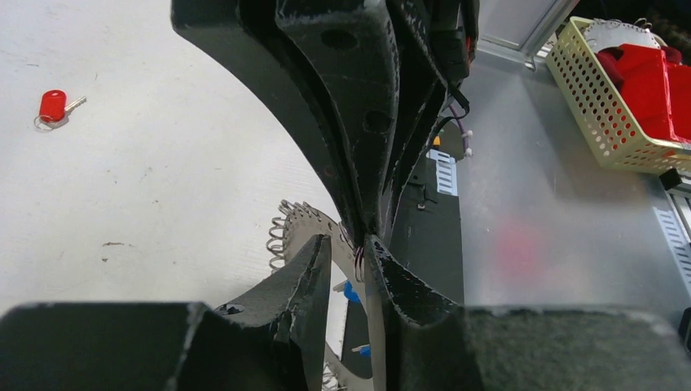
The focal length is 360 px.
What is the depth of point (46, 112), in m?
0.37
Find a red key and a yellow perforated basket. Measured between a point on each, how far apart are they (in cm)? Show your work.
Red key: at (51, 112), depth: about 37.4 cm
Yellow perforated basket: at (625, 150), depth: about 52.1 cm
Difference in the image plane: about 73.1 cm
Depth difference = 52.1 - 37.4 = 14.7 cm
Straight-line distance = sqrt(difference in the image plane^2 + depth difference^2) = sqrt(73.1^2 + 14.7^2) = 74.6 cm
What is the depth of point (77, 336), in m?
0.03
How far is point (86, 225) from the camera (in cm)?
32.8
